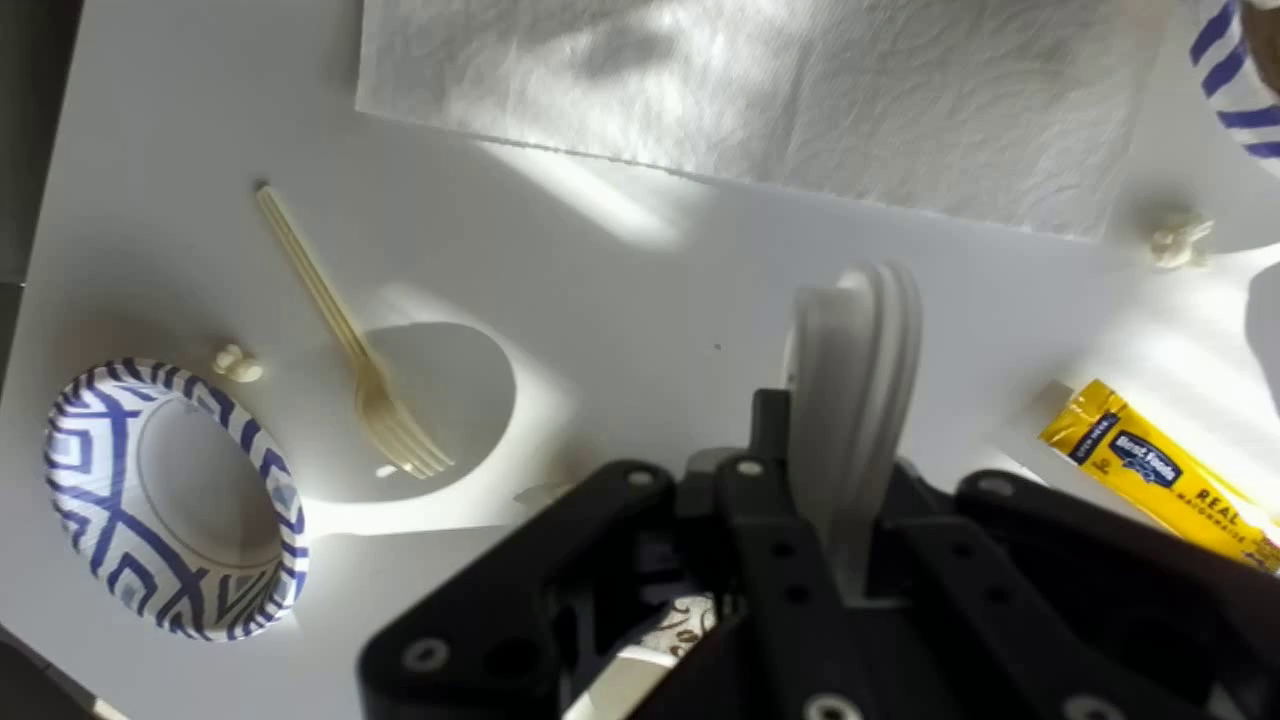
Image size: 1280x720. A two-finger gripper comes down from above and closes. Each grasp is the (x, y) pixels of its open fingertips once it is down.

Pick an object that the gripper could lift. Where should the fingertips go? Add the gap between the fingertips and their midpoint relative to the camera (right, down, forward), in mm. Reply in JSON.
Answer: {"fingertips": [[119, 339], [169, 416]], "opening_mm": 45, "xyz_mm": [-255, 8, 374]}

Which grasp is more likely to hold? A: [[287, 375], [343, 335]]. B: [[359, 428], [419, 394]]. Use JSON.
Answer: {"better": "B", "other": "misses"}

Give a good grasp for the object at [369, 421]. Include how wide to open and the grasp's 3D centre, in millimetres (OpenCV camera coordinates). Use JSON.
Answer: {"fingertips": [[352, 426], [430, 397]], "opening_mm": 48, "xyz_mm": [-121, 24, 348]}

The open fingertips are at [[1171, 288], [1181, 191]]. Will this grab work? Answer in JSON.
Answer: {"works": true}

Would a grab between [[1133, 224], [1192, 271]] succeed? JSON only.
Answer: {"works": true}

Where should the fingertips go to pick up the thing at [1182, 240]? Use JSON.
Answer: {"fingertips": [[1169, 294], [1174, 186]]}

